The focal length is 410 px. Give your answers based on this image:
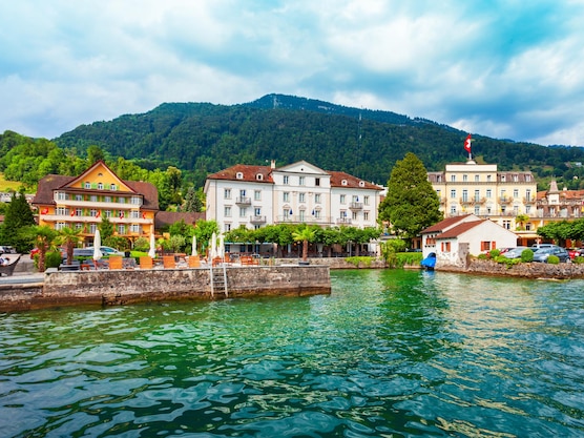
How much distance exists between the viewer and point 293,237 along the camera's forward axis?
52796 mm

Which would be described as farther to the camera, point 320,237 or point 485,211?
point 485,211

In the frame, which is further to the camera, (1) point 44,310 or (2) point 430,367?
(1) point 44,310

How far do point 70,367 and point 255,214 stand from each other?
5255cm

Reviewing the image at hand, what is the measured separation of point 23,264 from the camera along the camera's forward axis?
96.7ft

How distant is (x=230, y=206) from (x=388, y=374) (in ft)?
176

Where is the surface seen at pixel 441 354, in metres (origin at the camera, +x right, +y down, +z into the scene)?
(4.44, 4.02, 11.89)

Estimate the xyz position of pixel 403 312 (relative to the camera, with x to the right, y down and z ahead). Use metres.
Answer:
(5.31, 4.44, 19.09)

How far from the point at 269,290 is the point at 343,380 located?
1467 cm

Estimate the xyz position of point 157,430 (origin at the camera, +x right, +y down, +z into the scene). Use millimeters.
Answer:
(-2406, 3771, 7314)

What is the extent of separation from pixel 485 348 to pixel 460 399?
15.2 feet

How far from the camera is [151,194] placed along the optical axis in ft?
225

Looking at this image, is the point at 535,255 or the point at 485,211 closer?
the point at 535,255

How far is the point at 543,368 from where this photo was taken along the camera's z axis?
34.7 ft

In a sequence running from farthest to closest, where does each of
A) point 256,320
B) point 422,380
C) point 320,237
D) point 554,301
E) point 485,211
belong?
point 485,211, point 320,237, point 554,301, point 256,320, point 422,380

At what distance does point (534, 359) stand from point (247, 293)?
15706 millimetres

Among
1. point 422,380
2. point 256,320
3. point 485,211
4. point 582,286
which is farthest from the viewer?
point 485,211

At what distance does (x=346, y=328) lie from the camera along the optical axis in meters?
15.7

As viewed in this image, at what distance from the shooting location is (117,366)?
11.0m

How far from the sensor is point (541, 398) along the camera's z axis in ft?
28.3

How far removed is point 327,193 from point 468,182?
28.9m

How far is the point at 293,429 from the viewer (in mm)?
7338

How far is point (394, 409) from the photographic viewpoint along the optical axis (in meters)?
8.14
